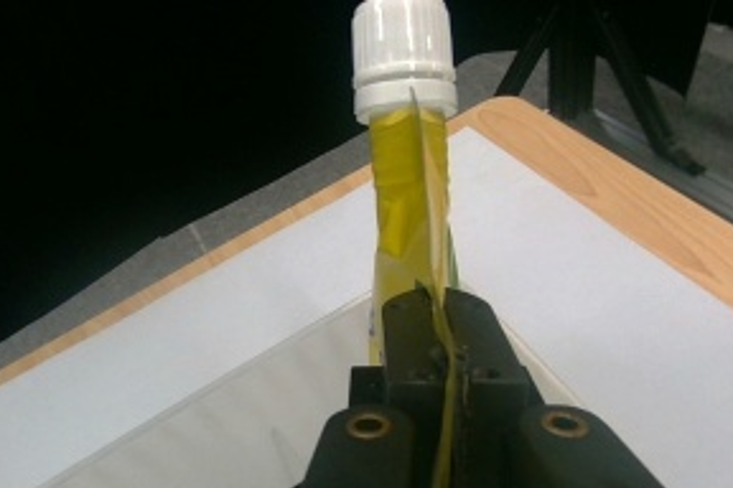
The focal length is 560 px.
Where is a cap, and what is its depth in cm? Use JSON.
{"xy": [400, 59], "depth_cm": 9.5}
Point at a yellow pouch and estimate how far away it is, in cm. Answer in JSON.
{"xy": [413, 230], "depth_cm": 11.1}
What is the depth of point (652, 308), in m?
0.29
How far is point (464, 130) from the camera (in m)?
0.42
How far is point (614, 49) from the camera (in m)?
1.19
